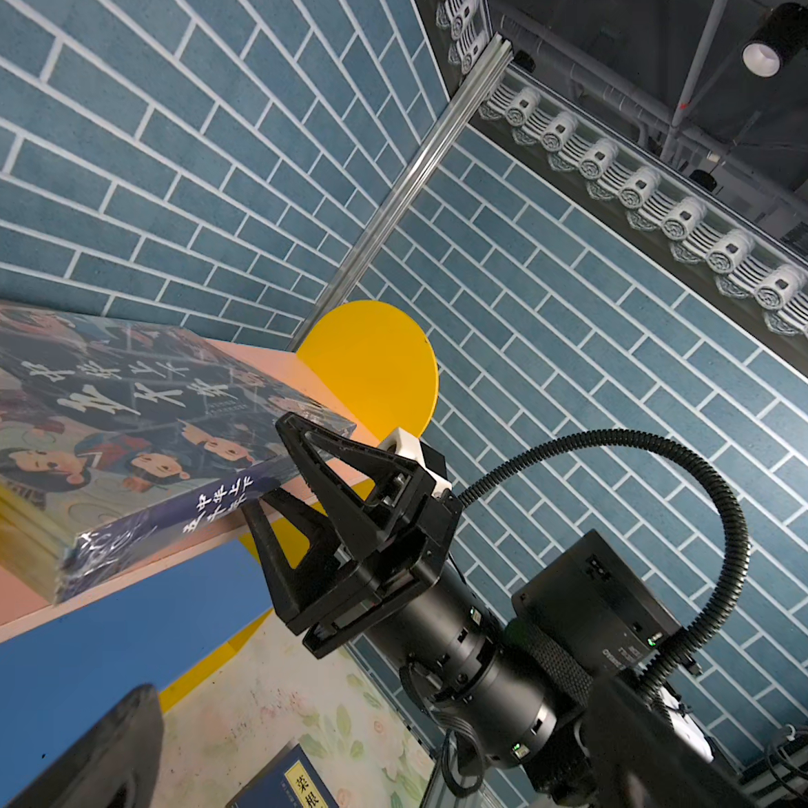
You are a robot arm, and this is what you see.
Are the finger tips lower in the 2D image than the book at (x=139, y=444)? Yes
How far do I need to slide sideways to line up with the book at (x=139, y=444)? Left by 0.101m
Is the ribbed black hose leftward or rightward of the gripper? Right
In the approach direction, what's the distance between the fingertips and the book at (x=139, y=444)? 0.122m
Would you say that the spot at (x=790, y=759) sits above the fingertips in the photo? No
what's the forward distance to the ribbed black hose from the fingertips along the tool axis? 0.073m
